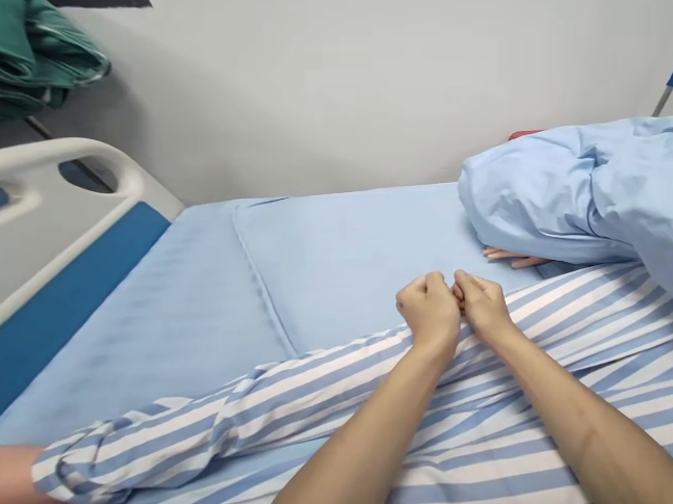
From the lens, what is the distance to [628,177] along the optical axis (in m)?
0.283

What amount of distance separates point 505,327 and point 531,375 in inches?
2.45

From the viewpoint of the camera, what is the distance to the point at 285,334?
56.6 centimetres

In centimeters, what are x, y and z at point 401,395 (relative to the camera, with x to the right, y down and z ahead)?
(5.1, 15.3, 26.5)

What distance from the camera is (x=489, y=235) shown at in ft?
1.774

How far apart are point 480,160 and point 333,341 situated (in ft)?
1.498

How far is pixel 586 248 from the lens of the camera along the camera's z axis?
387 millimetres

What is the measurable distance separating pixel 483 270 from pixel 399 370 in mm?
381

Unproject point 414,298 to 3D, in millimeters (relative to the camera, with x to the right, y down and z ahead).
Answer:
(78, 65, 333)

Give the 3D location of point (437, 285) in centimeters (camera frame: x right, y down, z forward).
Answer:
(10.2, 4.7, 32.8)

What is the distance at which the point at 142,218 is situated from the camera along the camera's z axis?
0.866 m

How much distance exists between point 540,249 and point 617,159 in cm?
20.9

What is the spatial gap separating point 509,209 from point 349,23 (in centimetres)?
145.7

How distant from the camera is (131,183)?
0.870m

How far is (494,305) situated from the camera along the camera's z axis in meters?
0.316

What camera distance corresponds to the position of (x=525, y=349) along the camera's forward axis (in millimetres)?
281

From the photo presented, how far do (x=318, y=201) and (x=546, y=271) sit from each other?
1.991 ft

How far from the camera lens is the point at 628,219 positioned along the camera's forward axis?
0.270 metres
